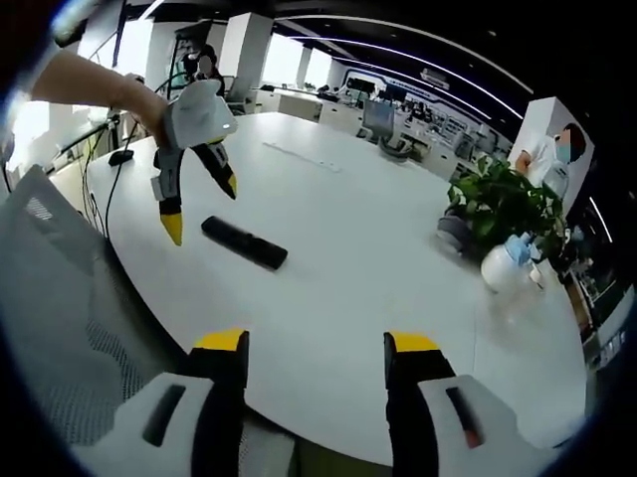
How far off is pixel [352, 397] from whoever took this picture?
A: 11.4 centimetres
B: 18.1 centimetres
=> B
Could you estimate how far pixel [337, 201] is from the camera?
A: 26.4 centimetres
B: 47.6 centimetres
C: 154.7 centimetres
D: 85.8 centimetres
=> B
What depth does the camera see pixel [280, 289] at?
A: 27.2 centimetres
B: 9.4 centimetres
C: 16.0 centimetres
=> A
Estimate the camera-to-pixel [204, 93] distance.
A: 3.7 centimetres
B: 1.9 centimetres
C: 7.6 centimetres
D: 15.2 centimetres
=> D
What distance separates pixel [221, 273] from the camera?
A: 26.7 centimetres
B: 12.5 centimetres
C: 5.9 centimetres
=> A
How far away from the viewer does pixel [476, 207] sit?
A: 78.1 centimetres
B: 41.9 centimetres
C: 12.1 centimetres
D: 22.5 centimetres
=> B
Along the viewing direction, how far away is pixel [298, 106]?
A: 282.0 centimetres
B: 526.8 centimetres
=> A
